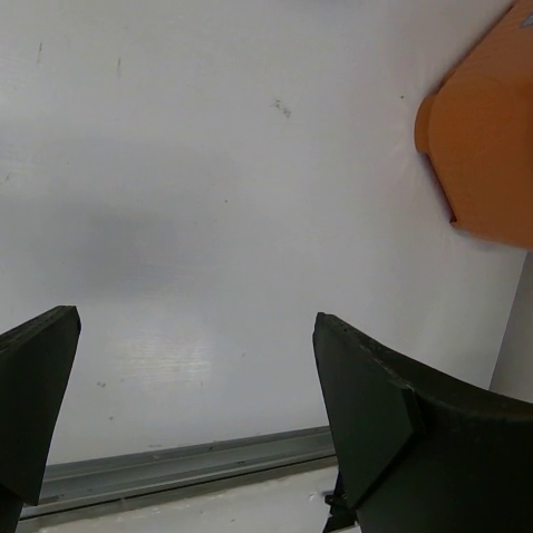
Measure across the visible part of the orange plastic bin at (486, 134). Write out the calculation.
Real size ≈ 26.1 cm
Edges: (491, 28), (491, 239)
Size in pixels = 239 - 28 = 211 px
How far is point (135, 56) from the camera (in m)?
0.378
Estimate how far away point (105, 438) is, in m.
0.448
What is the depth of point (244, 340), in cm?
50.2
